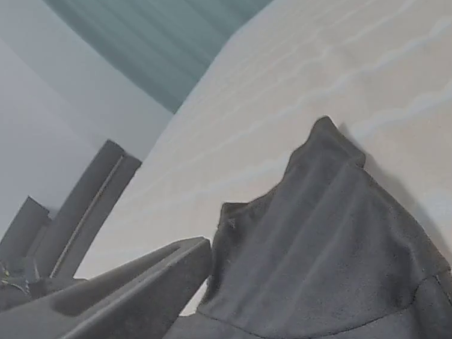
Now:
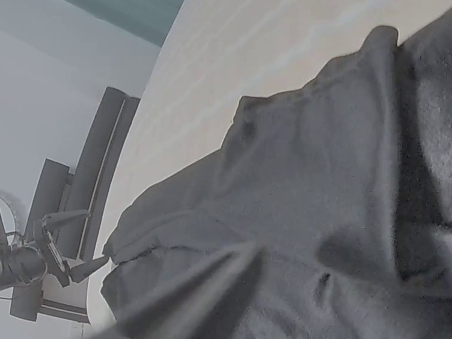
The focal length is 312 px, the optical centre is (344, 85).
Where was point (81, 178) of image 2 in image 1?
[60, 225]
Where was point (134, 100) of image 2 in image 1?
[134, 162]
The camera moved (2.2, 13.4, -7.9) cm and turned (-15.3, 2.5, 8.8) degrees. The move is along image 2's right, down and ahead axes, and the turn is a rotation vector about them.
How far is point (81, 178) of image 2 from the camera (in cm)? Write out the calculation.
Same point in image 1: (60, 225)
Lens distortion: too large to triangulate
Depth by eye ≈ 159.8 cm
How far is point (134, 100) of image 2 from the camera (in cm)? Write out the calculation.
Same point in image 1: (134, 162)
Lens distortion: too large to triangulate
Depth by eye ≈ 198.9 cm
